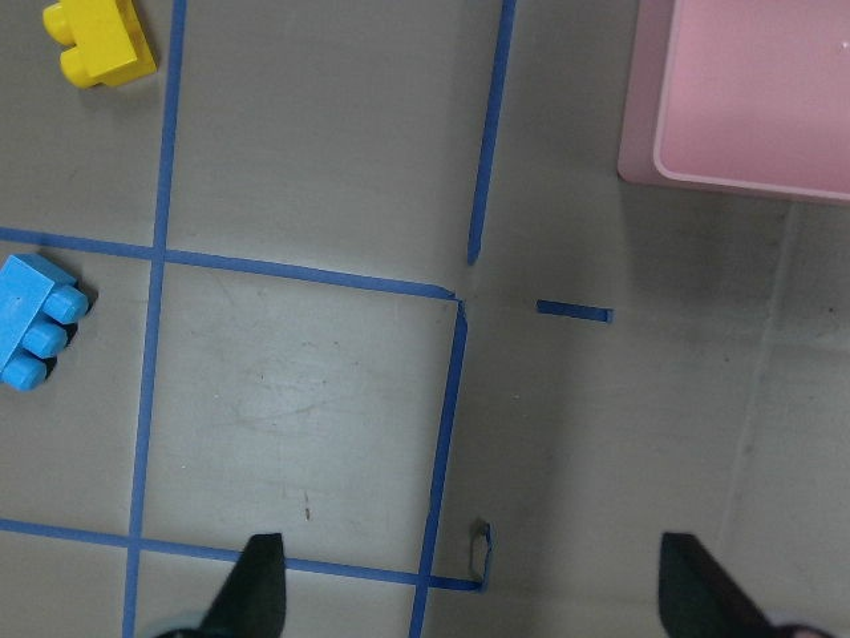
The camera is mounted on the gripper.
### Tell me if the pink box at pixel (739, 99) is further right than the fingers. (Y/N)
Y.

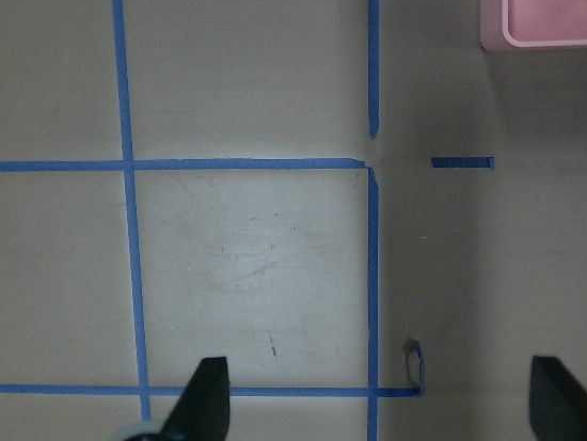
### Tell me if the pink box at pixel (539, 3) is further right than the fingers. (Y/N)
Y.

